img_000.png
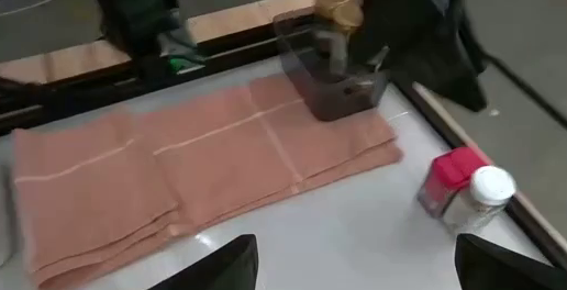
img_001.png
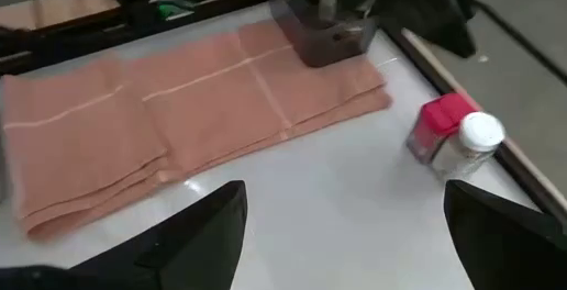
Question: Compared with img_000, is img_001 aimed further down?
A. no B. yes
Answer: B

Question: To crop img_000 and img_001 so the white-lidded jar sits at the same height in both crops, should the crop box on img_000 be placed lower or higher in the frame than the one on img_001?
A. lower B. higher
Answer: A

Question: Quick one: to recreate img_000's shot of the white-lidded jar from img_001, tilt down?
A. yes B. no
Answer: B

